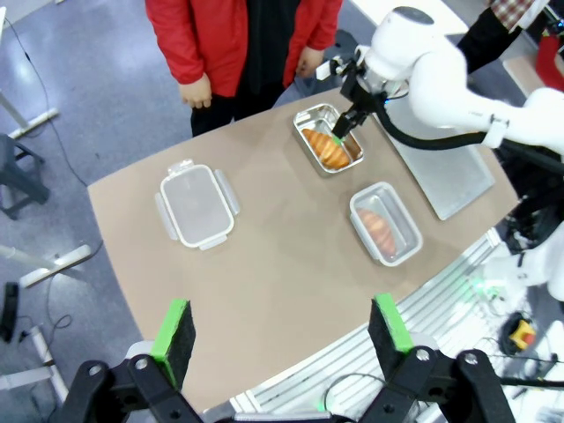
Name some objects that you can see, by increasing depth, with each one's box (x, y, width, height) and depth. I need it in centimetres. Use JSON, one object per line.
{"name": "clear plastic container", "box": [155, 160, 84, 90], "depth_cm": 72.4}
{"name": "croissant", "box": [357, 208, 39, 48], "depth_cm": 73.8}
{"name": "clear plastic container", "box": [350, 182, 73, 84], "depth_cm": 75.5}
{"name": "croissant", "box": [302, 129, 48, 40], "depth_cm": 78.3}
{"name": "stainless steel container", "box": [293, 104, 71, 73], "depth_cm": 84.4}
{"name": "gray metal tray", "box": [386, 95, 109, 125], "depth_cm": 86.8}
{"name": "gray stool", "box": [0, 134, 49, 86], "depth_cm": 132.9}
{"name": "gray stool", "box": [294, 29, 65, 68], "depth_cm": 159.7}

